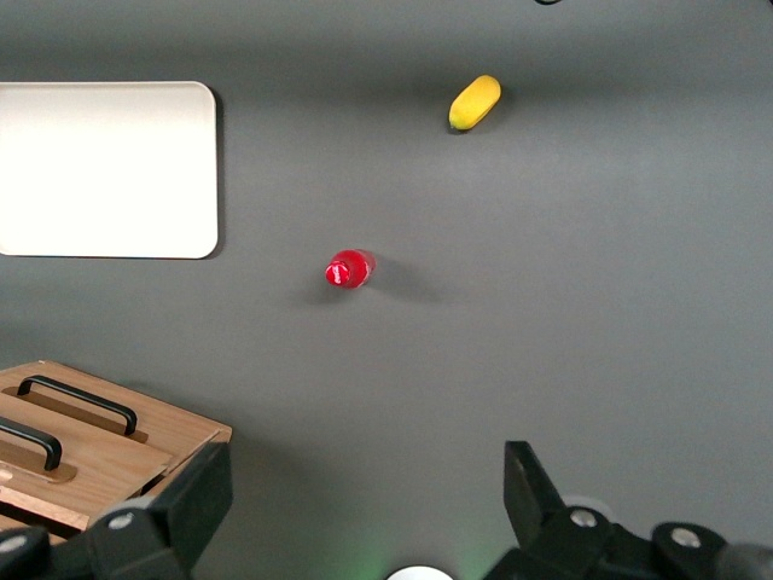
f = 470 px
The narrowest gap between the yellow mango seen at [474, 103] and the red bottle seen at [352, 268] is 217 millimetres.
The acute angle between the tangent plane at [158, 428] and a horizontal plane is 88°.
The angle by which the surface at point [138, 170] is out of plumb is 89°.
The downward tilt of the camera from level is 83°.
